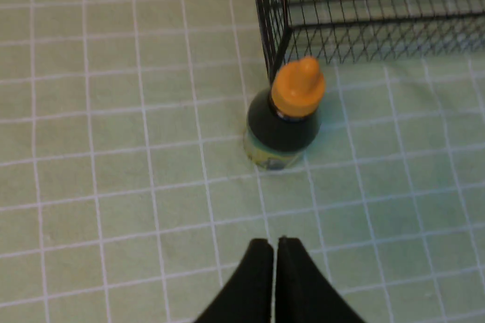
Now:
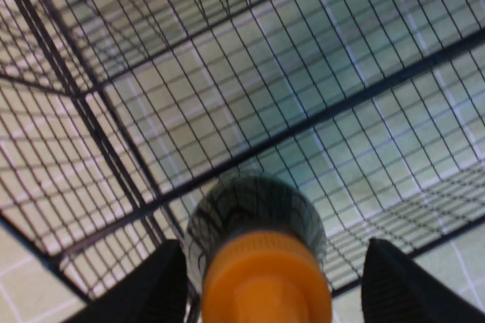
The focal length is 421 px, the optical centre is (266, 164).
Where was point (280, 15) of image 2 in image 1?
out of view
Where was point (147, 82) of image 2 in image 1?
out of view
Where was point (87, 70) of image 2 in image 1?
out of view
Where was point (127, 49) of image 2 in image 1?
out of view
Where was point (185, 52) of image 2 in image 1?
out of view
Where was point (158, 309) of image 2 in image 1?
on the gripper
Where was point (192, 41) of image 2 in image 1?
out of view
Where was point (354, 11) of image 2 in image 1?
out of view
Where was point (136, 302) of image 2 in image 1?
on the gripper
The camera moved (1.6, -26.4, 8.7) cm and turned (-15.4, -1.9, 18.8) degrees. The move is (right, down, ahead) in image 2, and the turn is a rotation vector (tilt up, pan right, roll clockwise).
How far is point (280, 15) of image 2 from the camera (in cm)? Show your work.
In image 1: out of view, so can't triangulate
Estimated depth ≈ 28.1 cm
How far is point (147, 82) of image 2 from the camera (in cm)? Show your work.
In image 1: out of view, so can't triangulate
Estimated depth ≈ 28.0 cm
